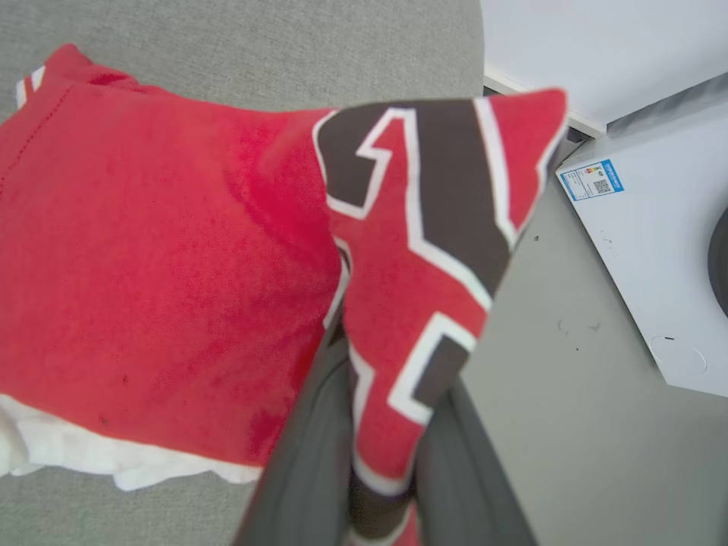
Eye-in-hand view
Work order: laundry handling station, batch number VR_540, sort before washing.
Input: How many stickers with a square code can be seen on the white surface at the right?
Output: There is one sticker with a square code.
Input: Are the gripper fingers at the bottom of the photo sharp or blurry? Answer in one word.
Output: Blurry
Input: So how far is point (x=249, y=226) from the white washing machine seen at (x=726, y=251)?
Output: Around 0.780 m, point to point.
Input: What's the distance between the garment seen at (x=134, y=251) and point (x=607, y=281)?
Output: It's about 1.056 m.
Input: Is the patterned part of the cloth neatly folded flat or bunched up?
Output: The patterned part is bunched up.
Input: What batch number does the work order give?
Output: The work order gives batch number VR_540.
